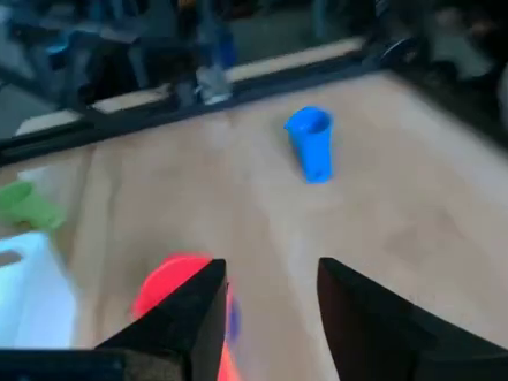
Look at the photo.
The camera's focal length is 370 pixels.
Query: If a robot told to pick up whichever of the blue cup located at (x=308, y=126) or the green cup located at (x=21, y=206) is on the left grabbed the wrong one, which did it grab?
Result: The blue cup.
Query: Suppose the planner flips the frame vertically. Which side, left or right, holds the green cup located at (x=21, y=206)?
Result: Left.
